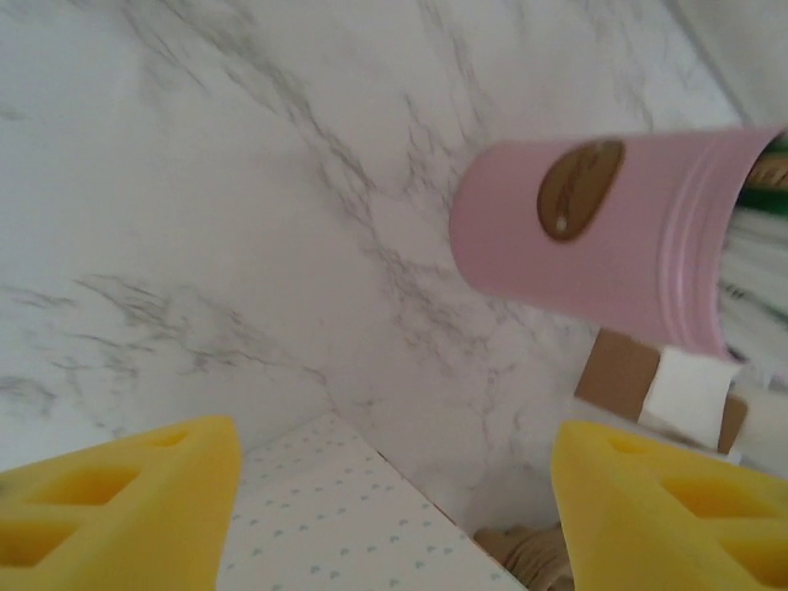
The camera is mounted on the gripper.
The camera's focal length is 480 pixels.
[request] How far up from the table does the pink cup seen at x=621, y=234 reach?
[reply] 153 millimetres.
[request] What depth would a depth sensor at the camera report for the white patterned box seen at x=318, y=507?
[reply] 201 millimetres.
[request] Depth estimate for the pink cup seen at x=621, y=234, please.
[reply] 207 millimetres.
